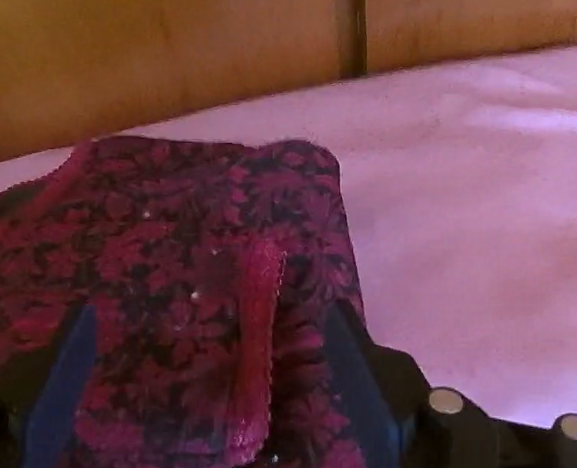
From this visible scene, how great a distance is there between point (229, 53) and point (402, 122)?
151mm

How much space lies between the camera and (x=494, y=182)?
270 millimetres

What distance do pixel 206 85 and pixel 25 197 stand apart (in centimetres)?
18.1

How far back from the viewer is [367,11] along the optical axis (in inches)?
14.45

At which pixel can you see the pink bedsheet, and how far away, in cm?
(554, 232), 23.7 cm

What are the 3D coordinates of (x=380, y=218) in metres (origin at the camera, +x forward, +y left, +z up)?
(0.260, -0.051, 0.008)

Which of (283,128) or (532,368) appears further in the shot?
(283,128)

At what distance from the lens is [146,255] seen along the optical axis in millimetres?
190

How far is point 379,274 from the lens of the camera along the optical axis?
234mm

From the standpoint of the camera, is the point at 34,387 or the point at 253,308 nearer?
the point at 34,387

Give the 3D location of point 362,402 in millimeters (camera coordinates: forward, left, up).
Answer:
(93, -16, -34)

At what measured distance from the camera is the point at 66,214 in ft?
0.730

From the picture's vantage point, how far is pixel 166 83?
14.58 inches

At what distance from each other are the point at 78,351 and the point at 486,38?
451mm

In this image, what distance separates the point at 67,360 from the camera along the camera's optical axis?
9.3 centimetres

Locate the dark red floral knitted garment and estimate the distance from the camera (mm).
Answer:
(22, 330), 168 mm

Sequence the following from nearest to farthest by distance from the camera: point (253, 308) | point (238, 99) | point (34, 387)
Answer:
1. point (34, 387)
2. point (253, 308)
3. point (238, 99)

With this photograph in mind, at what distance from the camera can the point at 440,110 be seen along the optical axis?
1.071 feet
